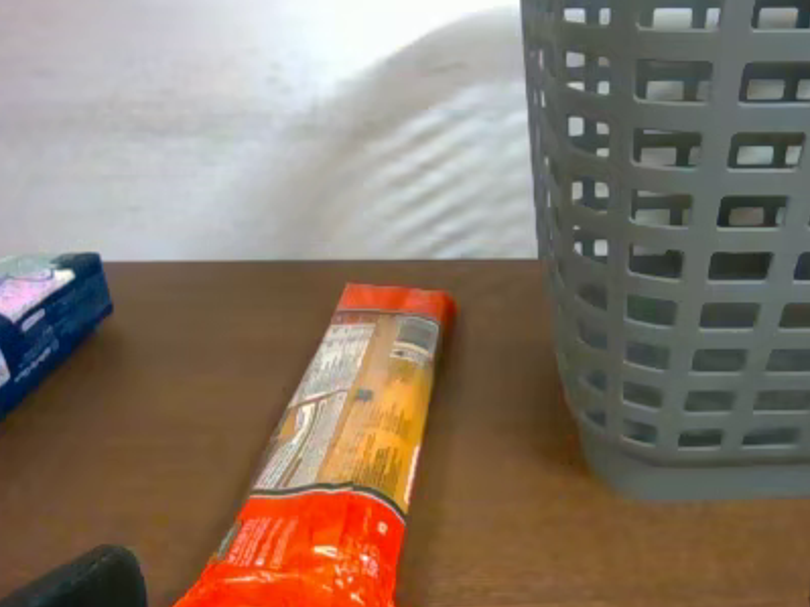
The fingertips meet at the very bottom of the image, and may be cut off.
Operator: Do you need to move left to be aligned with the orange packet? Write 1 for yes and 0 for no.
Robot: 1
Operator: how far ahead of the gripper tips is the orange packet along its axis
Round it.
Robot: About 12cm.
